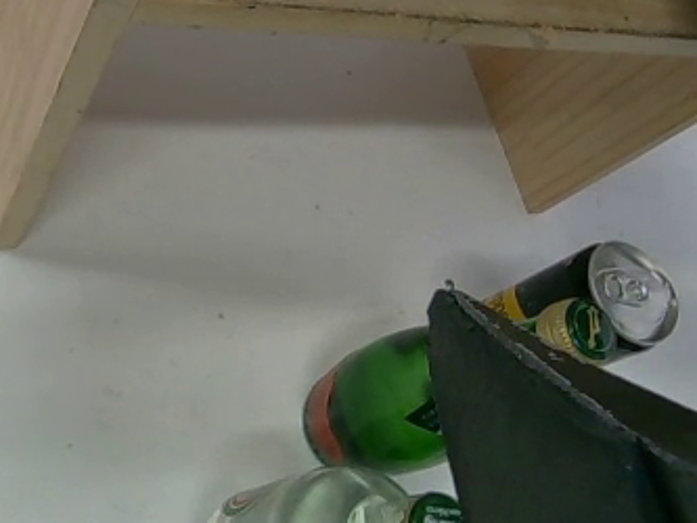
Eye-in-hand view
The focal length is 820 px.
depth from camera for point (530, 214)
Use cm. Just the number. 62.4
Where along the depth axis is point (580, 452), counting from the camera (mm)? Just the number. 90
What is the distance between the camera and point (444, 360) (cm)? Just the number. 14.4
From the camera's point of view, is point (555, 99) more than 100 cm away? no
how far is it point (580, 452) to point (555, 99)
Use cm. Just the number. 53.4
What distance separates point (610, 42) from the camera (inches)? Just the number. 14.9
